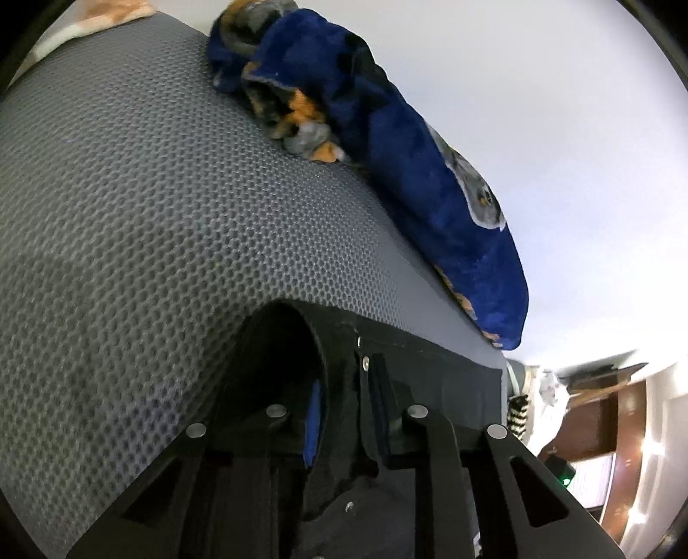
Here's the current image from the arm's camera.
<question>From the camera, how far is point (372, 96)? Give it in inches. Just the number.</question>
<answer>5.6</answer>
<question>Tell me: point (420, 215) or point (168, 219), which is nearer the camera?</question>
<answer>point (168, 219)</answer>
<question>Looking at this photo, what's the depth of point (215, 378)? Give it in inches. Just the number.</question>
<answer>4.0</answer>
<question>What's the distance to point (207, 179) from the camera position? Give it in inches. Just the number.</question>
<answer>4.5</answer>
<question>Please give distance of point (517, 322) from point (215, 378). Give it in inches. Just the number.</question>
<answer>19.7</answer>
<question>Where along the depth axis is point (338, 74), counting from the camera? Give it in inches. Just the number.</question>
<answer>5.0</answer>
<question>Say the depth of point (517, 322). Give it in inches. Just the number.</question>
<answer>16.7</answer>
